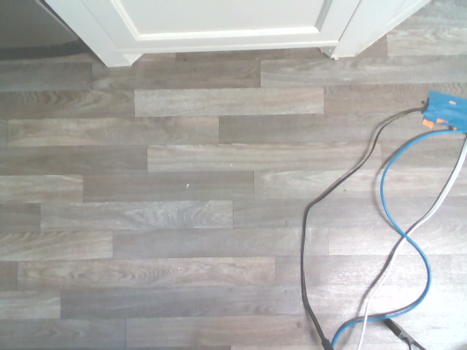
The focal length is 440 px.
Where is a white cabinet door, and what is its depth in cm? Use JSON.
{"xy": [226, 18], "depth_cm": 84.0}
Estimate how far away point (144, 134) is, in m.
1.03
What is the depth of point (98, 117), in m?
1.04
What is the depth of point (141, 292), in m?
1.01
